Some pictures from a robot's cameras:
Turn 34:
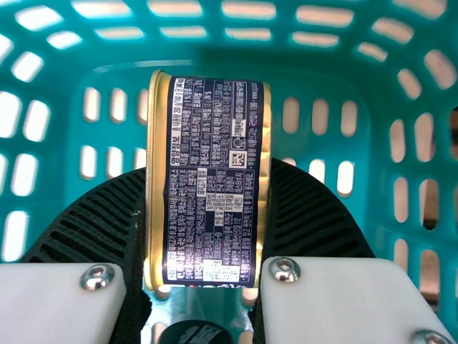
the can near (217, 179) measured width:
4.7 cm
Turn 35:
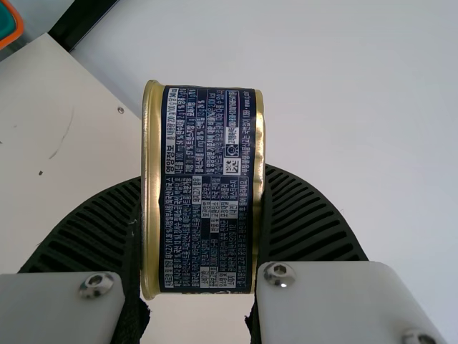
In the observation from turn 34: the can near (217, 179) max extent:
8.2 cm
